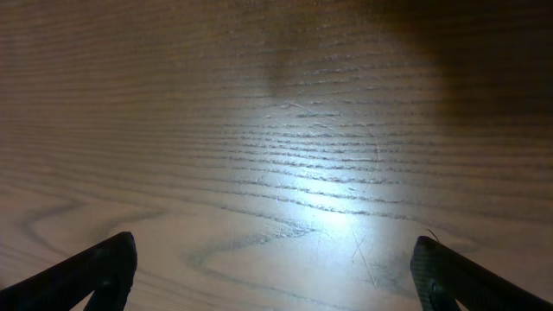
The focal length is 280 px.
Q: Farther one, the surface at (x=537, y=102) or the surface at (x=222, y=89)?
A: the surface at (x=222, y=89)
Q: Farther one, the surface at (x=222, y=159) or the surface at (x=453, y=24)?
A: the surface at (x=222, y=159)
Q: Farther one, the surface at (x=308, y=166) or the surface at (x=441, y=246)?
A: the surface at (x=308, y=166)
Q: depth of the surface at (x=541, y=159)
A: 12.3 centimeters
Q: The surface at (x=308, y=166) and the surface at (x=541, y=159): distance?
A: 10.4 centimeters
Q: The surface at (x=222, y=89) from the surface at (x=453, y=24), distance?
A: 11.1 centimeters
